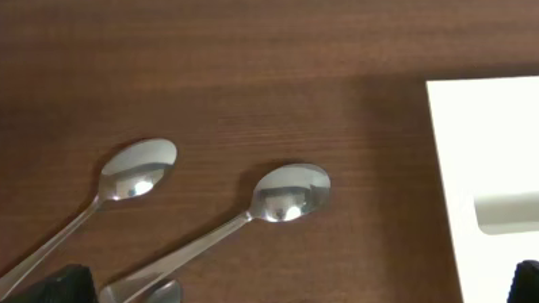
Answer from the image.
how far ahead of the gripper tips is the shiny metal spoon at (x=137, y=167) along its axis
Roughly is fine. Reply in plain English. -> The approach depth from the fingertips to the shiny metal spoon at (x=137, y=167) is about 0.22 m.
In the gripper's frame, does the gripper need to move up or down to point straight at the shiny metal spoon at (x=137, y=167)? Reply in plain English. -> In the gripper's own frame, pointing straight at the shiny metal spoon at (x=137, y=167) requires the gripper to move down.
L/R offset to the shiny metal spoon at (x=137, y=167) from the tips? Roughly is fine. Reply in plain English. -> Centering the tool tip on the shiny metal spoon at (x=137, y=167) calls for a sideways translation of 0.13 m to the left.
